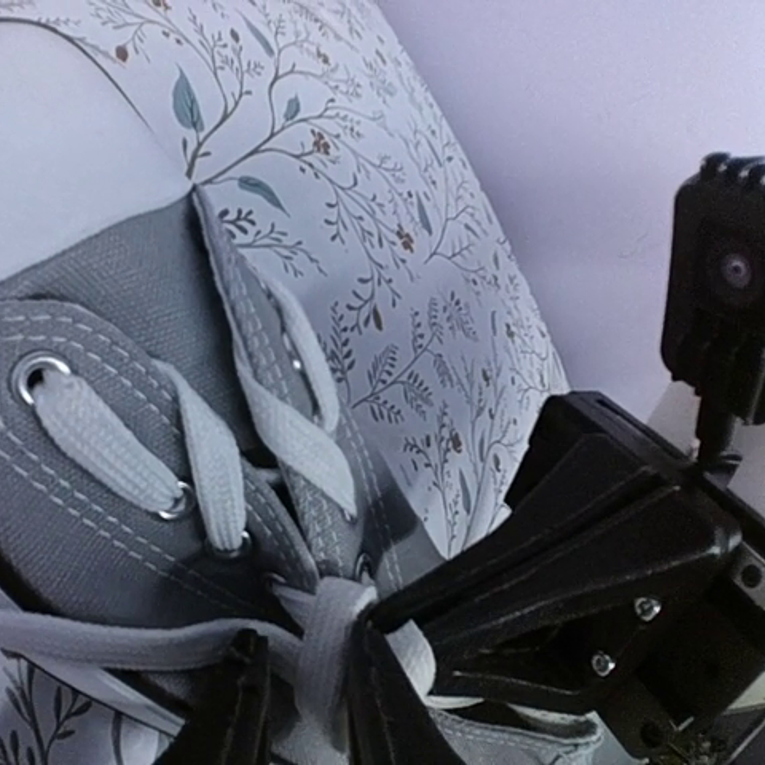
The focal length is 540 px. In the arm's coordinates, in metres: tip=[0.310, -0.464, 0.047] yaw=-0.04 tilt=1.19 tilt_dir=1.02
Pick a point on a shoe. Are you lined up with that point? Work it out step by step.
Shoe: pixel (91, 421)
Going straight down, the gripper lands at: (309, 650)
Offset right in the image: about -0.049 m
Offset up in the image: about 0.031 m
Image right, in the arm's axes = (cos(yaw), sin(yaw)) = (cos(-0.04), sin(-0.04)) = (0.999, -0.040)
Image up, in the arm's axes = (-sin(yaw), cos(yaw)) = (0.040, 0.999)
Move = offset right * image right + offset up * image up = -0.049 * (0.999, -0.040) + 0.031 * (0.040, 0.999) = (-0.048, 0.033) m
Goal = tip + move = (0.310, -0.464) + (-0.048, 0.033) = (0.262, -0.431) m
Length of the move = sqrt((-0.048)^2 + 0.033^2) = 0.058 m
Lined up (within 0.02 m)? 0.058 >= 0.02, so no
